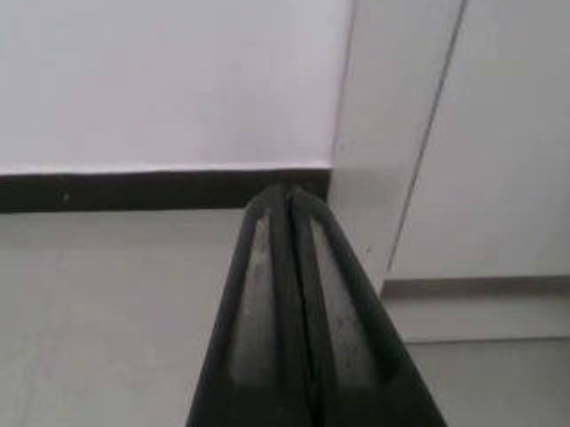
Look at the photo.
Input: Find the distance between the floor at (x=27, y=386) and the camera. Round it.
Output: 52 cm
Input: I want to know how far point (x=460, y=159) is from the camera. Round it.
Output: 42 cm
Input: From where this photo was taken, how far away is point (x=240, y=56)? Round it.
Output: 57 cm
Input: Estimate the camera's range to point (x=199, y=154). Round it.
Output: 63 cm
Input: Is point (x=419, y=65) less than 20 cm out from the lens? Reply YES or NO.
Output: NO
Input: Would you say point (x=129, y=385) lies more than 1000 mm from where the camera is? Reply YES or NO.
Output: NO
